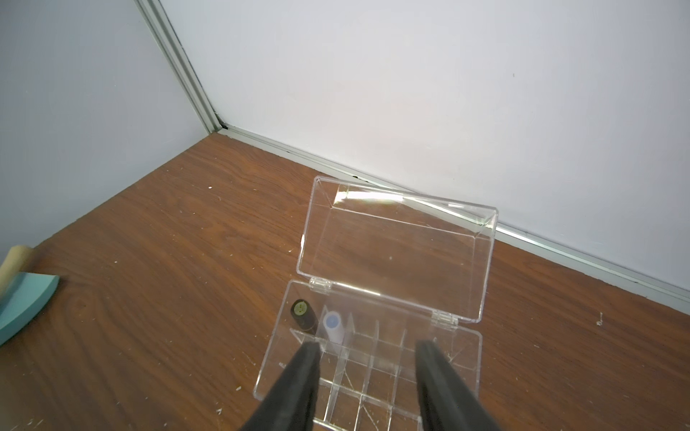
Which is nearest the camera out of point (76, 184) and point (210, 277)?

Point (210, 277).

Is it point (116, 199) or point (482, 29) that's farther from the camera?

Point (116, 199).

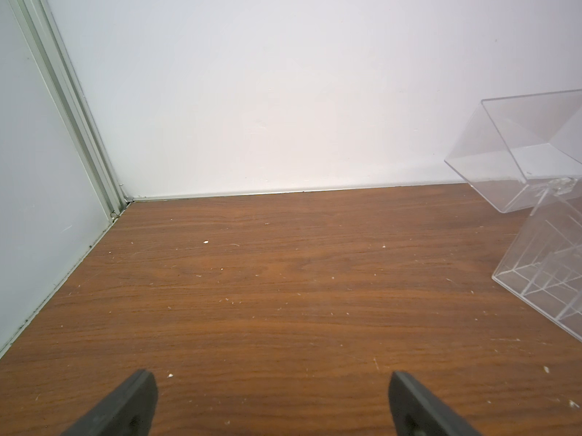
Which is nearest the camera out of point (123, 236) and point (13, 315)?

Point (13, 315).

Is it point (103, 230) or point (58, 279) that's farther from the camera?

Point (103, 230).

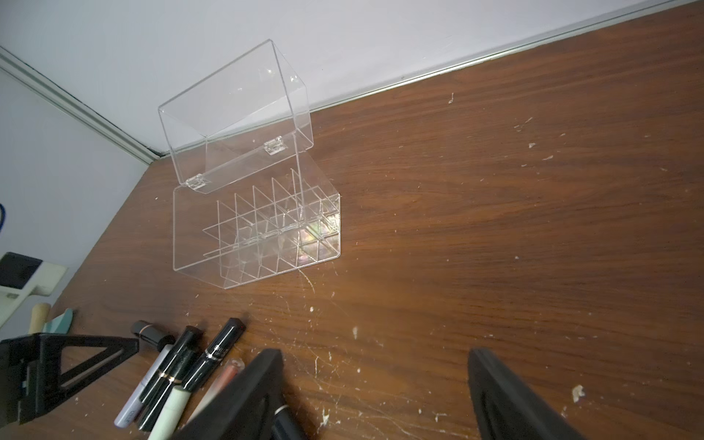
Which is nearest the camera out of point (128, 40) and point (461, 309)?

Point (461, 309).

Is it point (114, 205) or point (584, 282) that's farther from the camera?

Point (114, 205).

